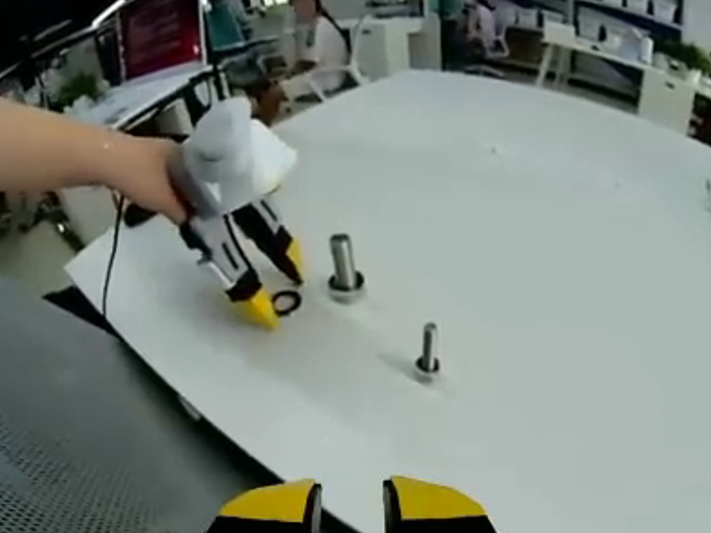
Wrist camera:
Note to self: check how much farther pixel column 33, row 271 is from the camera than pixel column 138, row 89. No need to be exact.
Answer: 56 inches
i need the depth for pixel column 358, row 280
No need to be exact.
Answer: 15 inches
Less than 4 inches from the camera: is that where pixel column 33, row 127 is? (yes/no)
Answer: no
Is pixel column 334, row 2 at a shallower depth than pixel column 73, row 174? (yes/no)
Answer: no
